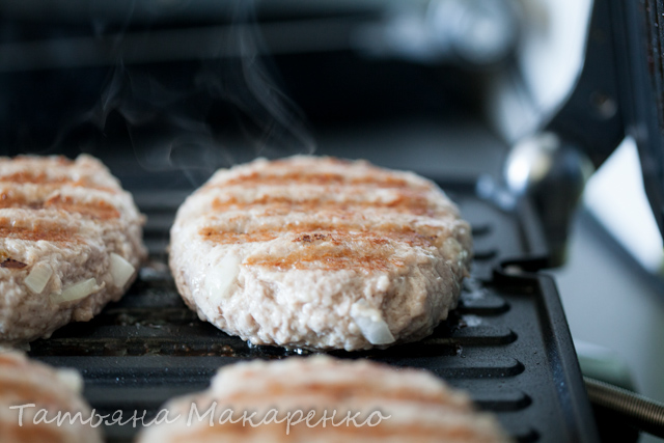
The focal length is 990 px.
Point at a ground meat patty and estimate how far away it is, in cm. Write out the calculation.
Position in the image: (320, 253)
Edges: (170, 247), (469, 259)
Apparent span = √((469 - 170)² + (259 - 247)²) = 299 px
Actual span ≈ 9.4 cm
Depth = focal length · actual span / apparent span = 990 · 9.4 / 299 = 31.1 cm
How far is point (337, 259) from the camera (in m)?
0.304
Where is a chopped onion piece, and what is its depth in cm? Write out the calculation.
Position in the image: (222, 277)
Edges: (213, 295), (234, 255)
Apparent span = √((234 - 213)² + (295 - 255)²) = 45 px
Actual span ≈ 1.4 cm
Depth = focal length · actual span / apparent span = 990 · 1.4 / 45 = 30.8 cm
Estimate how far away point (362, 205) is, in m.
0.346
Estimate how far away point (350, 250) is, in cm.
30.8
